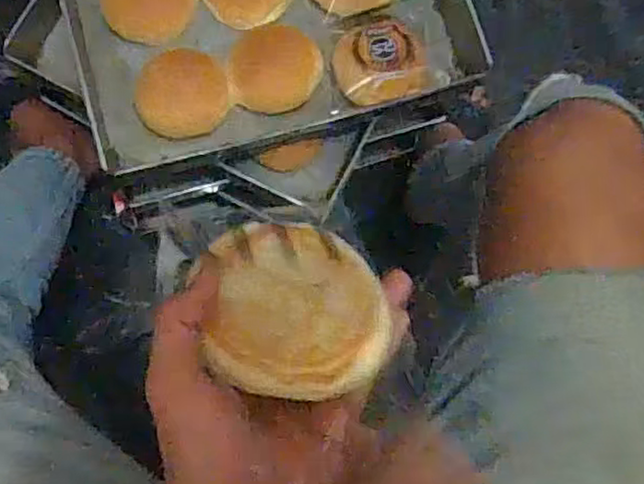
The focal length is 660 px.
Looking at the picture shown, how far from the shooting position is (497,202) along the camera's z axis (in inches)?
20.36

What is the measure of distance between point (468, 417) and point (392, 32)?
1.357 ft

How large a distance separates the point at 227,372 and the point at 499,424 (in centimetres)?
20.4

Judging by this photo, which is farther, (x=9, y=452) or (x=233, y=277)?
(x=9, y=452)

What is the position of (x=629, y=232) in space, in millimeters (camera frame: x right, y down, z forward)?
(203, -8, 465)

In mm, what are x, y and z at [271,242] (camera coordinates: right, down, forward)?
(-28, 0, 354)

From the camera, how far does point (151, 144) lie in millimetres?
689

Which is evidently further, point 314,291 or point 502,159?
point 502,159

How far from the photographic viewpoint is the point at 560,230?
0.488m

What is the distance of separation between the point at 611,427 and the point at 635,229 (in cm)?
13.3

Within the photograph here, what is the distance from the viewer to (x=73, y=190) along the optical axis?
0.762m

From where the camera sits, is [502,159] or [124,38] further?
[124,38]

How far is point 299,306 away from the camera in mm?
329

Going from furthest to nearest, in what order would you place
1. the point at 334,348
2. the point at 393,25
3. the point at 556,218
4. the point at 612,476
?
the point at 393,25 → the point at 556,218 → the point at 612,476 → the point at 334,348

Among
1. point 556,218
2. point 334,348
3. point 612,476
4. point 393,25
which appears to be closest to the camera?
point 334,348

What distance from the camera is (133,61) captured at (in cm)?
70.7

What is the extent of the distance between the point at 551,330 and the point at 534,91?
0.586 feet

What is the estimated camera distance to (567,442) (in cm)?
41.2

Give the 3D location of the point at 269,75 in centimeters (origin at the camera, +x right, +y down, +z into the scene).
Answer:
(-5.7, -17.9, 69.5)

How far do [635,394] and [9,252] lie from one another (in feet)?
1.680

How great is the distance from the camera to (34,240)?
636 millimetres

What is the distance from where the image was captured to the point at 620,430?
41.3cm
